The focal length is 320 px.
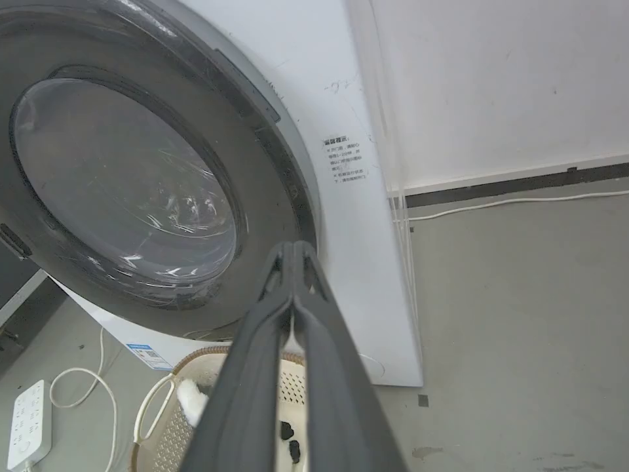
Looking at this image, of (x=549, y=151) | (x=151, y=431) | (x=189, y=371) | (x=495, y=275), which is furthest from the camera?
(x=549, y=151)

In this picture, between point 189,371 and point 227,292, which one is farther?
point 189,371

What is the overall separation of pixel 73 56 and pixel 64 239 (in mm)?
308

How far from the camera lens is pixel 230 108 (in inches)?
9.50

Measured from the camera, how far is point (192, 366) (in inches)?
22.68

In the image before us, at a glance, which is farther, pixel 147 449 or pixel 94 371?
pixel 94 371

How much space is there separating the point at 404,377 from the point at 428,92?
59.9 centimetres

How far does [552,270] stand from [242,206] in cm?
67.4

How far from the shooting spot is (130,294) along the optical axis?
0.475m

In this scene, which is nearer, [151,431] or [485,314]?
[151,431]

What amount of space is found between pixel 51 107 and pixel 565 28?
0.870 meters

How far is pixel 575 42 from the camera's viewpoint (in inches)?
25.24

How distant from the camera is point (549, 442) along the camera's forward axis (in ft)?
1.571

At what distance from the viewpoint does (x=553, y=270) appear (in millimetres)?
685

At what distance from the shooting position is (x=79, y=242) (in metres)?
0.459

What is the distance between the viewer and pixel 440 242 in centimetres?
83.6

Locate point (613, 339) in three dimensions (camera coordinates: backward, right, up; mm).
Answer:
(-556, 493, -172)

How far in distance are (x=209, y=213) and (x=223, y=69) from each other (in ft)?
0.751

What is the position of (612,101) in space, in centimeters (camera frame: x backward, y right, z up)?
(-70.0, 62.5, 28.3)

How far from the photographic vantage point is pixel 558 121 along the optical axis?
744mm

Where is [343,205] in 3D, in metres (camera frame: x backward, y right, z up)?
(-0.327, 0.028, 0.031)

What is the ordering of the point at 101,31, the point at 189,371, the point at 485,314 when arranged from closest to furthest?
the point at 101,31 < the point at 189,371 < the point at 485,314

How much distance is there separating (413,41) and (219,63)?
60.0 centimetres
